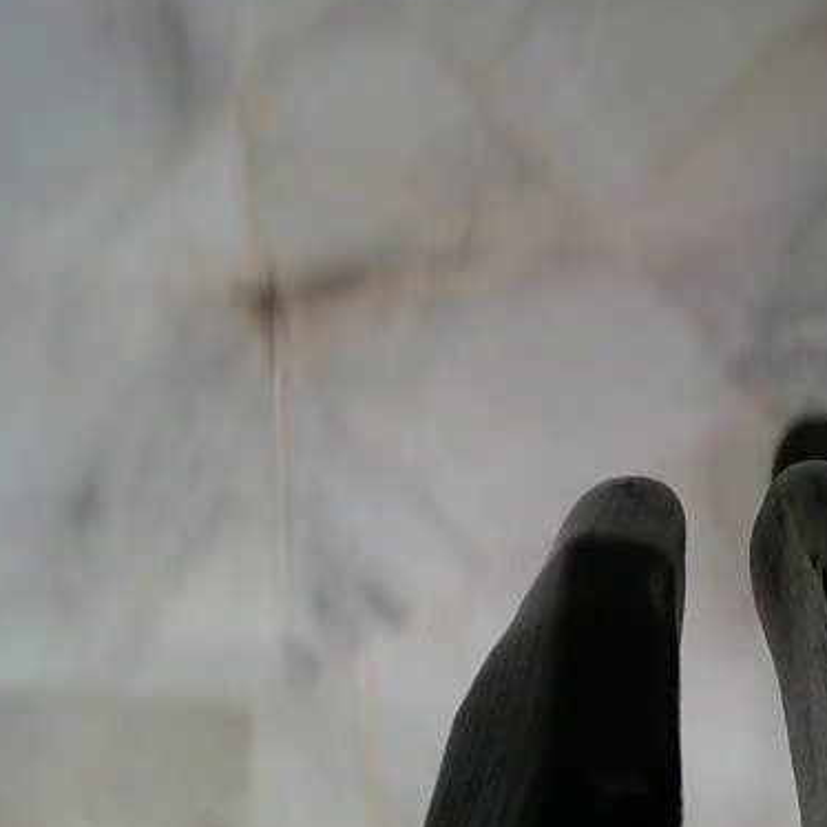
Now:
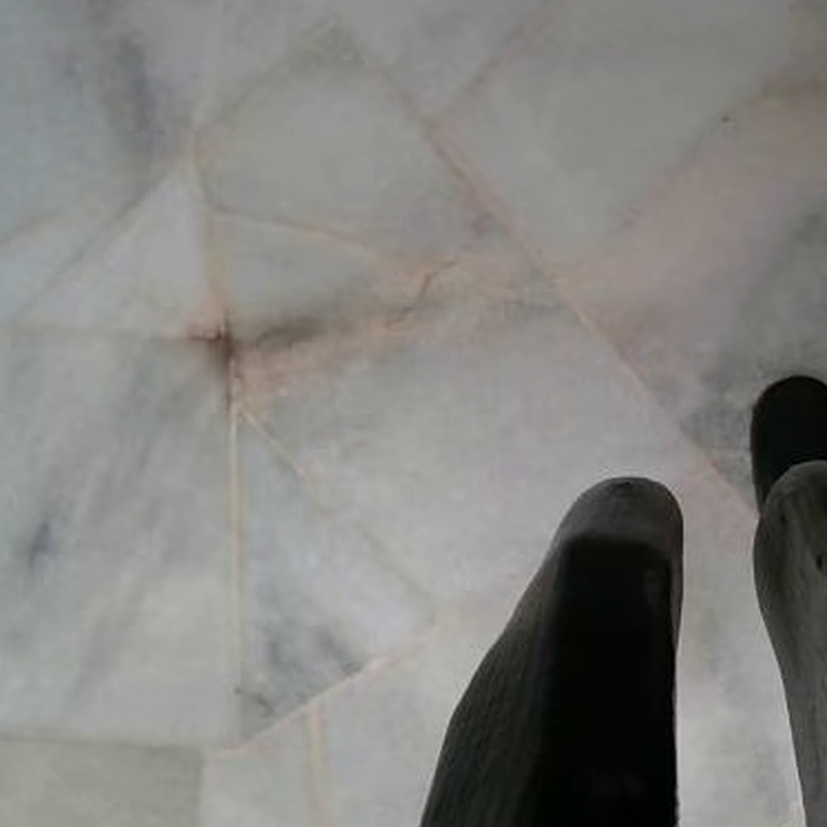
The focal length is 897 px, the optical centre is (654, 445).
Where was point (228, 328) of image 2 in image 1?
[272, 279]
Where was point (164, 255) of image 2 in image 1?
[207, 211]
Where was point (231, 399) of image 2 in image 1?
[275, 351]
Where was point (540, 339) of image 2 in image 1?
[584, 283]
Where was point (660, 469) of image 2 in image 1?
[706, 414]
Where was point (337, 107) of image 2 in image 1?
[377, 58]
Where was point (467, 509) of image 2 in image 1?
[513, 457]
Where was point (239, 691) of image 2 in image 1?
[287, 647]
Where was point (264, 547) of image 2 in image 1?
[310, 501]
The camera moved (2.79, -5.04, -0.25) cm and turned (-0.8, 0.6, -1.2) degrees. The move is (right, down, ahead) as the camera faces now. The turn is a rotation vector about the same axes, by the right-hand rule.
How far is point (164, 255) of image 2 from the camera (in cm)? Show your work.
In image 1: (207, 211)
Lens distortion: small
Corrected for the turn = (207, 211) rotated by (0.8, -0.6, 1.2) degrees = (199, 187)
Shift in y = 187 − 255 = -68 px
Pixels from centre = 187 − 445 = -258 px
Depth = (focal length × move down − pixels from centre × move ahead) ÷ shift = (897 × (-5.04) − (-258) × (-0.25)) ÷ (-68) = (-4520.88 − 64.5) ÷ (-68) = -4585.38 ÷ (-68) = 67.4 cm
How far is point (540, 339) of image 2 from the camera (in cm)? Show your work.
In image 1: (584, 283)
Lens distortion: small
Corrected for the turn = (584, 283) rotated by (0.8, -0.6, 1.2) degrees = (578, 268)
Shift in y = 268 − 339 = -71 px
Pixels from centre = 268 − 445 = -177 px
Depth = (focal length × move down − pixels from centre × move ahead) ÷ shift = (897 × (-5.04) − (-177) × (-0.25)) ÷ (-71) = (-4520.88 − 44.25) ÷ (-71) = -4565.13 ÷ (-71) = 64.3 cm
